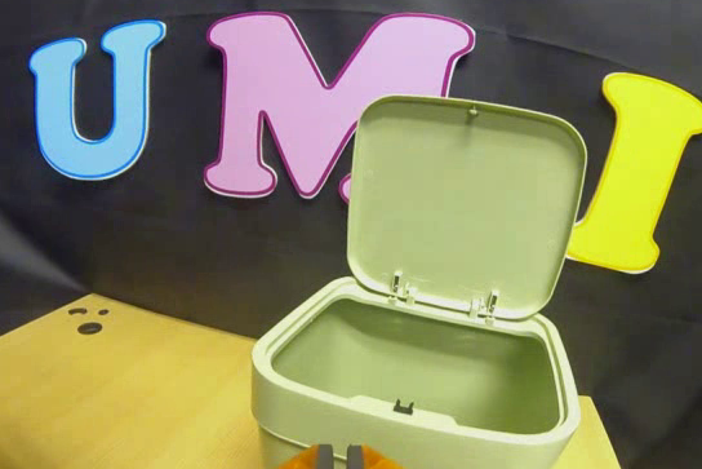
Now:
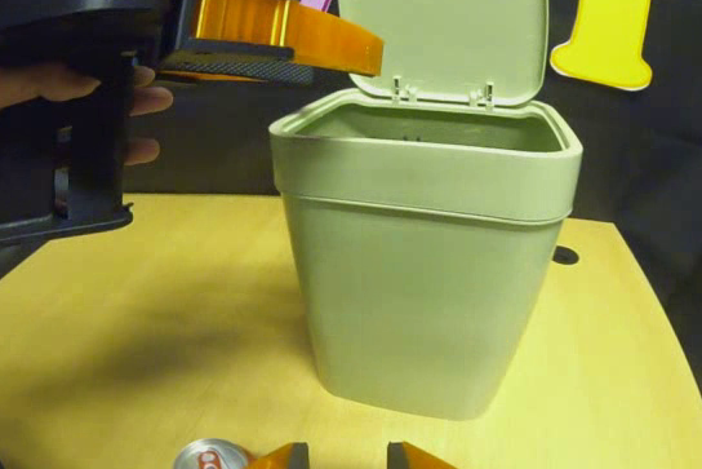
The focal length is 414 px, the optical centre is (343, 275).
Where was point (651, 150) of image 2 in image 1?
[644, 329]
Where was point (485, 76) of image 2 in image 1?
[492, 284]
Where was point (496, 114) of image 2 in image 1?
[495, 328]
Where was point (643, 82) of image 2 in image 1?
[648, 263]
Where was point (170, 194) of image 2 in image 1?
[147, 311]
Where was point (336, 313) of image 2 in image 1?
out of view
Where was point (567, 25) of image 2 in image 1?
[585, 202]
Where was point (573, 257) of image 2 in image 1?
hidden
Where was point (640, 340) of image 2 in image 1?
out of view
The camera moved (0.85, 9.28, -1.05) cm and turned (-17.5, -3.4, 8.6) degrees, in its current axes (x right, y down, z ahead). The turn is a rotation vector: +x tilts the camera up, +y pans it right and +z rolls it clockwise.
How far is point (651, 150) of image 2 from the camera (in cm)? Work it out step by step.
Match in image 1: (644, 329)
Lens distortion: too large to triangulate
Depth by eye ≈ 48.7 cm
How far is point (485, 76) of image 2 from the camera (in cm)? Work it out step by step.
Match in image 1: (492, 284)
Lens distortion: too large to triangulate
Depth by eye ≈ 32.3 cm
